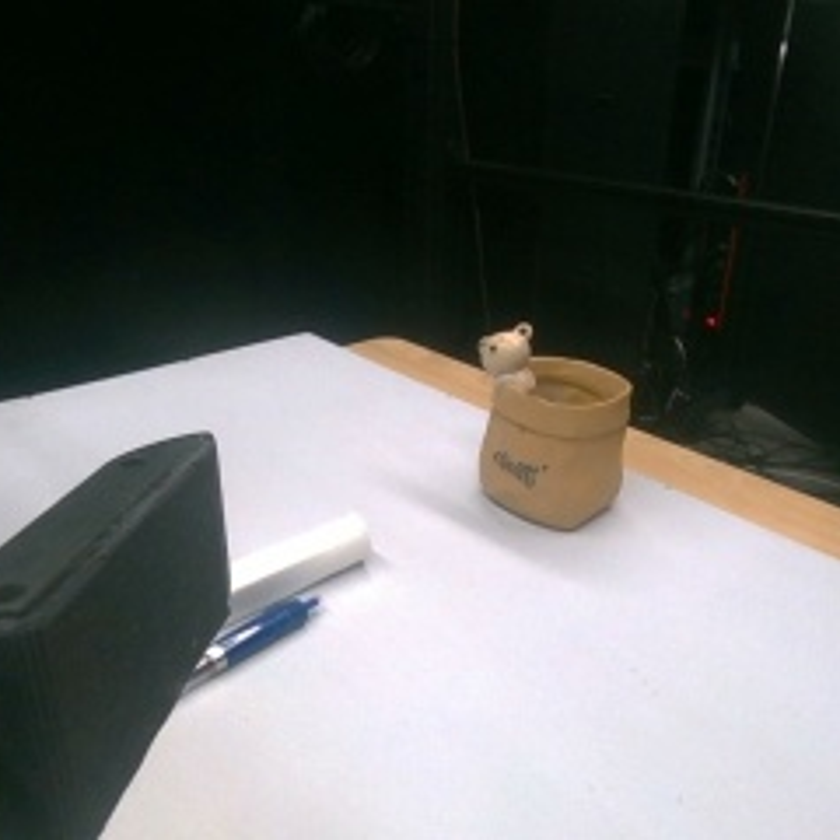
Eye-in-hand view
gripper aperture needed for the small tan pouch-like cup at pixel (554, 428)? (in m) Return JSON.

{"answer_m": 0.074}

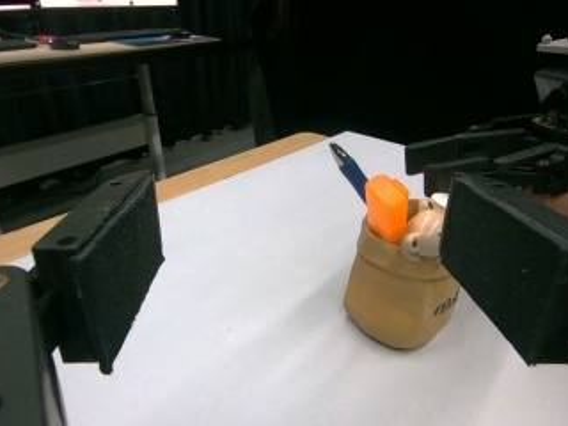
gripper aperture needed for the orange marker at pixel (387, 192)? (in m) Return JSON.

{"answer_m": 0.023}

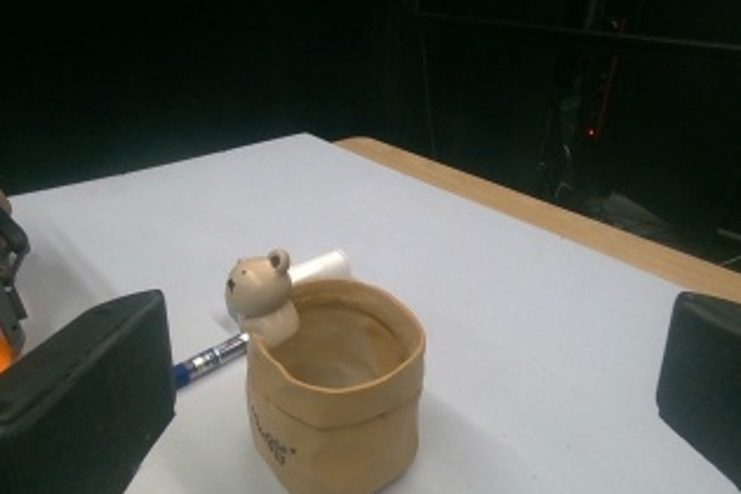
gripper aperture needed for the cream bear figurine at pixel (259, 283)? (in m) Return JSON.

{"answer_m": 0.025}

